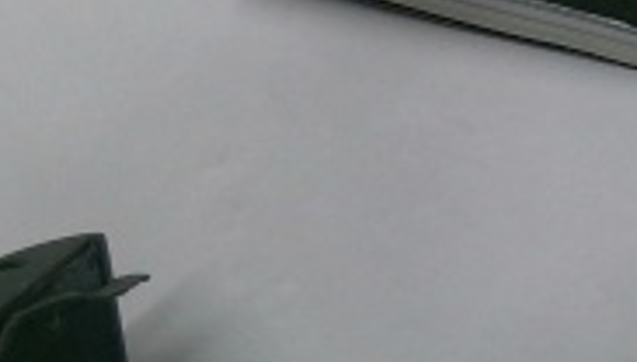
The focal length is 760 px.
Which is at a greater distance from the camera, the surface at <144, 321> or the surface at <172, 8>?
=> The surface at <172, 8>, I'd say.
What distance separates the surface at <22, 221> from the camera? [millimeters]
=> 114 mm from the camera.
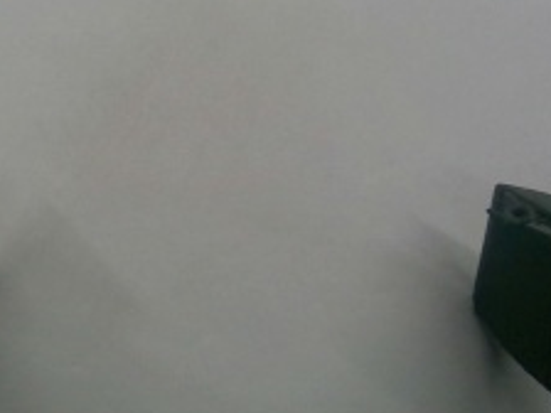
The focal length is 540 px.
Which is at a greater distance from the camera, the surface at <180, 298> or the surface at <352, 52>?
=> The surface at <352, 52>, I'd say.
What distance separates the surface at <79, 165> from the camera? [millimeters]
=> 107 mm from the camera.
